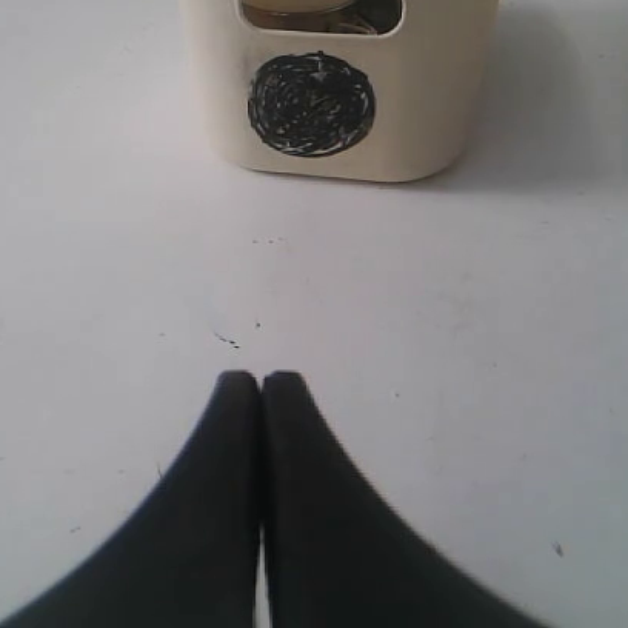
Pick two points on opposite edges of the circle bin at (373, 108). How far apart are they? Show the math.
Real size: about 15.2 cm
Opposite edges: (185, 35), (490, 35)
Apparent size = 490 - 185 = 305 px
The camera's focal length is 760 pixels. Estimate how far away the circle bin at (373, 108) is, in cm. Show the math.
Distance = focal length * real size / apparent size = 760 * 15.2 / 305 = 37.9 cm
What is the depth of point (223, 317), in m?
0.345
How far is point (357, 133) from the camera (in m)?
0.396
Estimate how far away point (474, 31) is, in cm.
36.3
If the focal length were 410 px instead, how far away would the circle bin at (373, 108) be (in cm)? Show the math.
Distance = focal length * real size / apparent size = 410 * 15.2 / 305 = 20.4 cm
